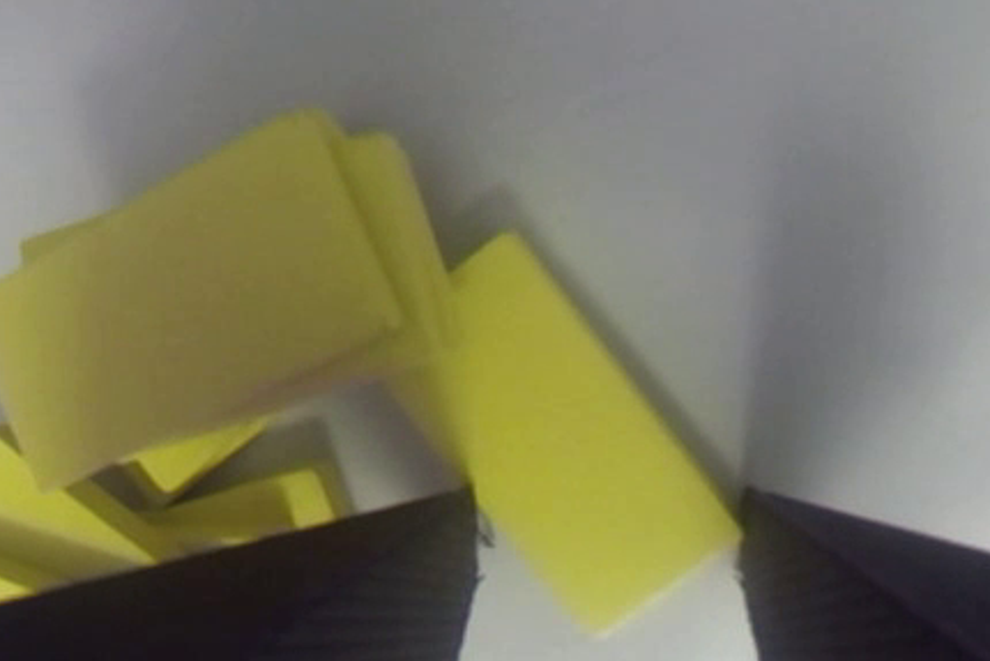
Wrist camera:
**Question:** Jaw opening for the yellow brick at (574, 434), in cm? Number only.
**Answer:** 2.2

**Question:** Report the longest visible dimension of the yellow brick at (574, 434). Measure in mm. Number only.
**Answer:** 40

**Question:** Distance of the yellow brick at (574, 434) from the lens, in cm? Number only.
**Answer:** 11.1

